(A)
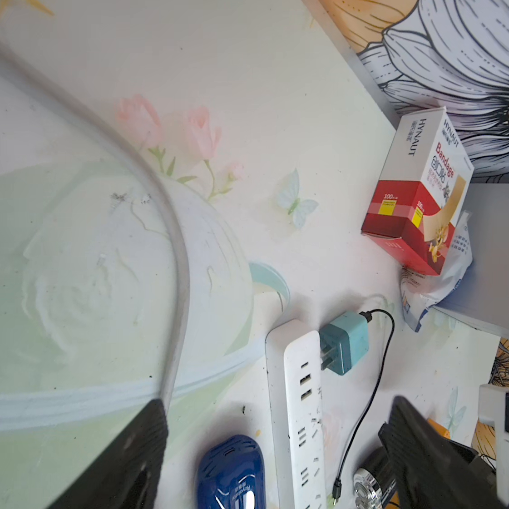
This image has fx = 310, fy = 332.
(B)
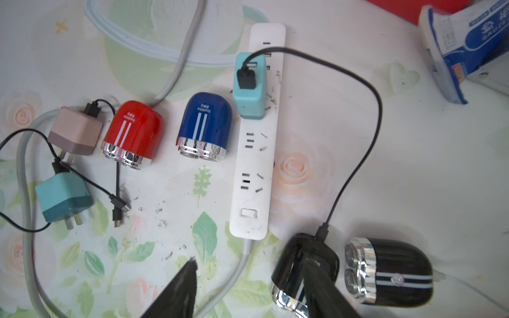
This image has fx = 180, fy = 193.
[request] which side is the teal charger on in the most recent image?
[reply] left
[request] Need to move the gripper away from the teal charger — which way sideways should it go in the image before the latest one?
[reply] left
